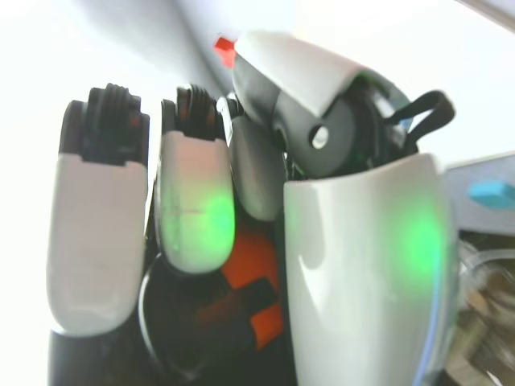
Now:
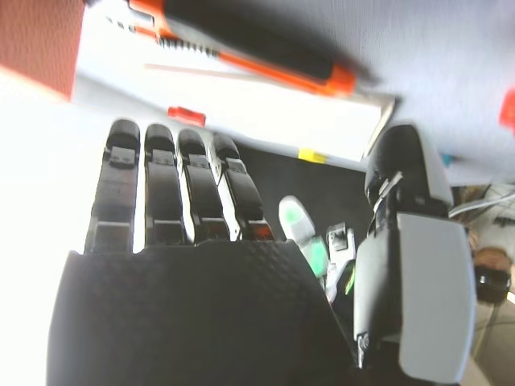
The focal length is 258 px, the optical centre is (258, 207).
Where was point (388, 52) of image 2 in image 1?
out of view
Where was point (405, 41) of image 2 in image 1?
out of view
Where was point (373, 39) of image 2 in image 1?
out of view
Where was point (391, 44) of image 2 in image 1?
out of view
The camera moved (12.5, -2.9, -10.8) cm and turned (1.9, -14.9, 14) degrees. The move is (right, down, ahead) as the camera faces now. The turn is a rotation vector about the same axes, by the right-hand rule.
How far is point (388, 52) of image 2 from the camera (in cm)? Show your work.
In image 1: out of view, so can't triangulate
Depth ~ 13.4 cm
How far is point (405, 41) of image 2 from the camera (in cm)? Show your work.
In image 1: out of view, so can't triangulate
Depth ~ 12.0 cm
